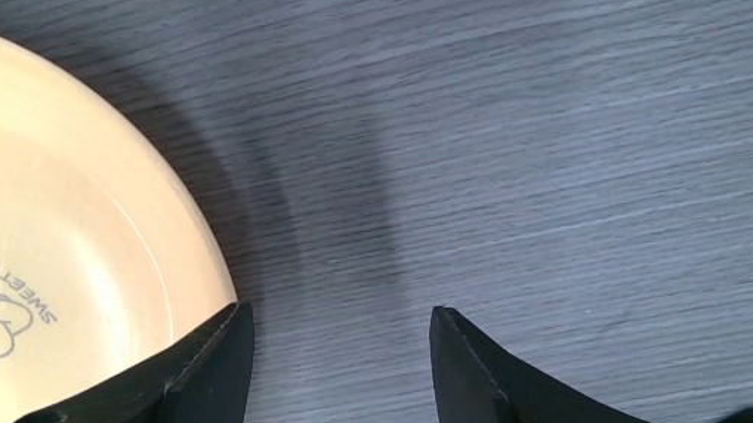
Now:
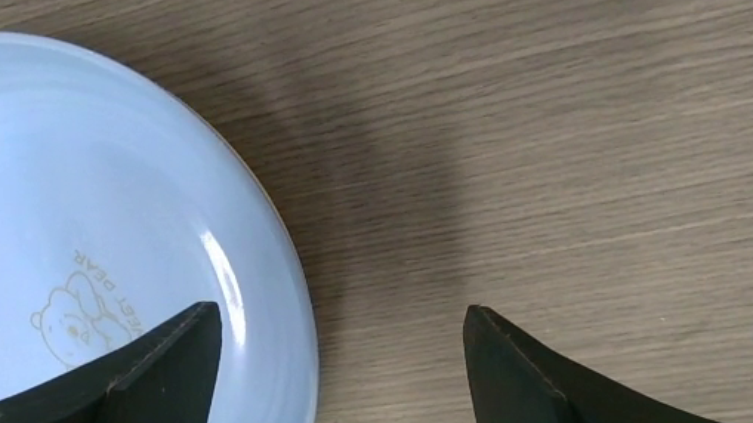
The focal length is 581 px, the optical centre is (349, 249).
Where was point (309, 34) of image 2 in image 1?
[217, 15]
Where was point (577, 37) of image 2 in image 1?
[503, 24]
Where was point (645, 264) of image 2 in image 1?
[572, 257]
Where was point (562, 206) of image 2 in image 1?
[490, 200]
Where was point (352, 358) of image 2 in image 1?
[277, 363]
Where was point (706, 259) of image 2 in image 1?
[629, 251]
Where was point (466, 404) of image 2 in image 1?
[396, 404]
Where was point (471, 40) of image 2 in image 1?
[393, 25]
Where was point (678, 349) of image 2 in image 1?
[603, 340]
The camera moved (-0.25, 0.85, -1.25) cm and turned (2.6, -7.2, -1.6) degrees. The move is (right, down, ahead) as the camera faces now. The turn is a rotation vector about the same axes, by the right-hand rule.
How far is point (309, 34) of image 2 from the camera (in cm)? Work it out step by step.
In image 1: (217, 15)
Lens distortion: small
Without the rotation = (217, 15) rotated by (-2.6, 7.2, 1.6) degrees = (300, 47)
Parallax in y = 47 - 34 = 13 px
Pixels from centre = 47 - 249 = -202 px
Depth = (focal length * move down - pixels from centre * move ahead) / parallax = (581 * 0.85 - (-202) * (-1.25)) / 13 = (493.85 - 252.5) / 13 = 241.35 / 13 = 18.6 cm
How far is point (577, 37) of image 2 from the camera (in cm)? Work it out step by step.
In image 1: (503, 24)
Lens distortion: small
Without the rotation = (503, 24) rotated by (-2.6, 7.2, 1.6) degrees = (587, 50)
Parallax in y = 50 - 37 = 13 px
Pixels from centre = 50 - 249 = -199 px
Depth = (focal length * move down - pixels from centre * move ahead) / parallax = (581 * 0.85 - (-199) * (-1.25)) / 13 = (493.85 - 248.75) / 13 = 245.1 / 13 = 18.9 cm
